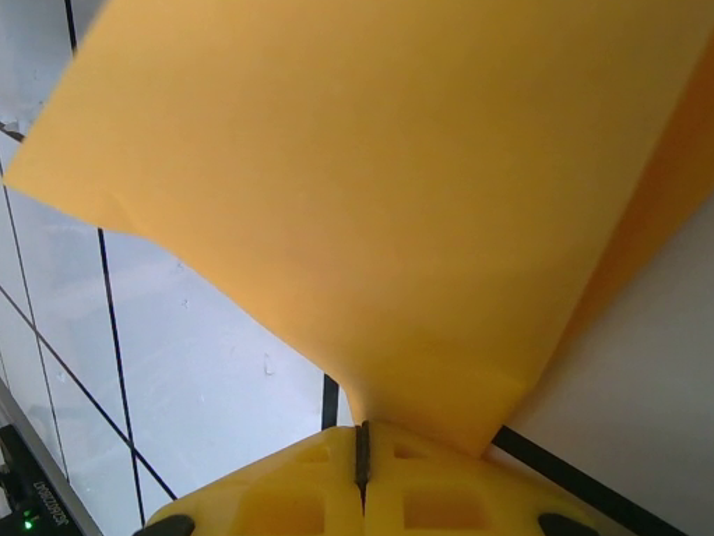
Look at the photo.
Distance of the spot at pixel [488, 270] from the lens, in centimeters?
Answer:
6.5 centimeters
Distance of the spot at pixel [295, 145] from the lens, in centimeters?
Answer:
7.5 centimeters
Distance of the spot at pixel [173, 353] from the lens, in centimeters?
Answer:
14.8 centimeters
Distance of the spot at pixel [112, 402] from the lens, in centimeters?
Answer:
20.3 centimeters
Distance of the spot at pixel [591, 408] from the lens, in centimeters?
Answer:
6.5 centimeters
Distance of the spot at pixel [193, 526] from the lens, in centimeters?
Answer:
6.2 centimeters
